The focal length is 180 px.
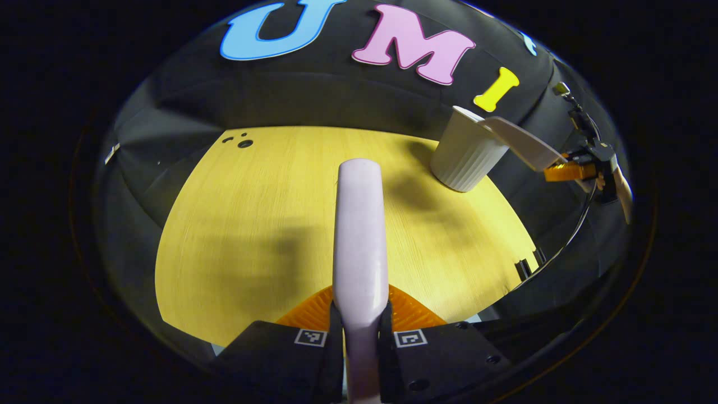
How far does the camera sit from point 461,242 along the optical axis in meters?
0.386

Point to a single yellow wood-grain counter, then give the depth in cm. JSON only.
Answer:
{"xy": [269, 214], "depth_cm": 33.4}

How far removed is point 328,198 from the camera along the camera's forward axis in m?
0.396

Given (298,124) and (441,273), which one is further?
(298,124)

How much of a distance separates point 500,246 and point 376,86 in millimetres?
702

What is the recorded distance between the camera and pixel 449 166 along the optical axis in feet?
1.505

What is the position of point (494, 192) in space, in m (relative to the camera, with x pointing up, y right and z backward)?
(0.059, 0.575, -0.604)

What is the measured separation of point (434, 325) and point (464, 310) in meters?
0.311

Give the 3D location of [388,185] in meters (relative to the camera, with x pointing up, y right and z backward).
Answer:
(0.059, 0.078, -0.471)

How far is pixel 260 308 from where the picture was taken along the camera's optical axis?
20.8 cm

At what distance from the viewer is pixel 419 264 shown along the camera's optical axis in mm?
329

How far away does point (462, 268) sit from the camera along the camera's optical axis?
1.098 feet

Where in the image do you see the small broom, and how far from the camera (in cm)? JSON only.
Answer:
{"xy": [359, 224], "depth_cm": 12.0}

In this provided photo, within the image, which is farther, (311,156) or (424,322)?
(311,156)

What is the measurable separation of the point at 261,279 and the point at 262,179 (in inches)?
10.52

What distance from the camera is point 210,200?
1.032ft

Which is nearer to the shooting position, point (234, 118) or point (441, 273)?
point (441, 273)

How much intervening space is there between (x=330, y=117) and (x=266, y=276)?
1.980 feet

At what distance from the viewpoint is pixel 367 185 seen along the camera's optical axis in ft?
0.448
